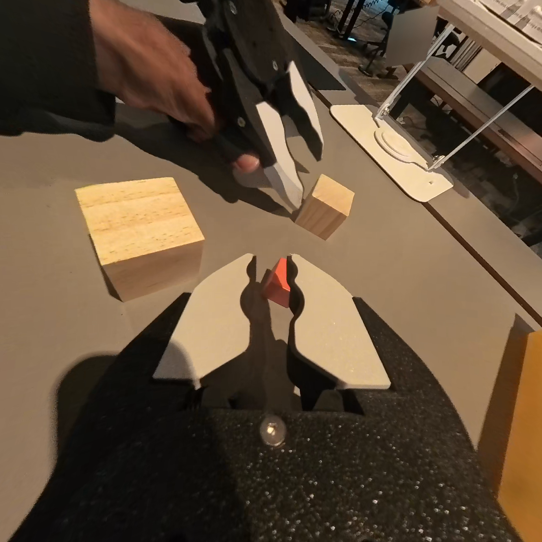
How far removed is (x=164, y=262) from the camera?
132mm

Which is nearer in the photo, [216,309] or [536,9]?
[216,309]

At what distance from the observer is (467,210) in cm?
38.7

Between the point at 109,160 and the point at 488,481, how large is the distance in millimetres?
396

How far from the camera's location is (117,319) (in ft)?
0.467

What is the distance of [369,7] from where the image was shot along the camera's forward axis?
4227mm

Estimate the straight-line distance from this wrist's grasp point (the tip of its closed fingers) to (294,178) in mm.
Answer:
92

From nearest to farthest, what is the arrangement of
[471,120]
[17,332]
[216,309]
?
[216,309] < [17,332] < [471,120]

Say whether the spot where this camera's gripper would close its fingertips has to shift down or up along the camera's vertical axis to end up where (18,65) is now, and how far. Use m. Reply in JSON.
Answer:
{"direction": "up", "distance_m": 0.117}

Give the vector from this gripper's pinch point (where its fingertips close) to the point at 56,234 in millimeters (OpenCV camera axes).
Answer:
(-144, -14, 10)

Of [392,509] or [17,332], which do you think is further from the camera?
[17,332]

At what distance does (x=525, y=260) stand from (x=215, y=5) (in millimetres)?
529

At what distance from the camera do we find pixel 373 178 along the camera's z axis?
1.085ft

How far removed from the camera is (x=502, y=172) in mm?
1220

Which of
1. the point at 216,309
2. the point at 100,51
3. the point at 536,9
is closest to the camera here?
the point at 216,309

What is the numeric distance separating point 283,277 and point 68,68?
0.200m

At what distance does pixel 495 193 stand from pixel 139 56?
320.9cm

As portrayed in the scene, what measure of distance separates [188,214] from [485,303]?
35.4cm

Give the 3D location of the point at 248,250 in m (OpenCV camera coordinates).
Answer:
(-0.020, -0.018, 0.200)

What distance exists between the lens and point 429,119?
1.498 m

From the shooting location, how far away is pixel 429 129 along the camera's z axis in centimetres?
163.0

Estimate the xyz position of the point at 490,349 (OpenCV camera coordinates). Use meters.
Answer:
(0.236, 0.084, 0.244)

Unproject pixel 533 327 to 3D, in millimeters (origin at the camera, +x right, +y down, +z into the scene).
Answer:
(335, 72, 290)

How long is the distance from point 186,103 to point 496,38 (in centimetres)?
40.9

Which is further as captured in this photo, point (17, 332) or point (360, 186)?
point (360, 186)

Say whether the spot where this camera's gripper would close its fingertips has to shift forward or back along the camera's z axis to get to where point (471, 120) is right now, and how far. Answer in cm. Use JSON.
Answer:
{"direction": "forward", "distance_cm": 99.9}

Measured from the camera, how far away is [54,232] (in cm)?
15.4
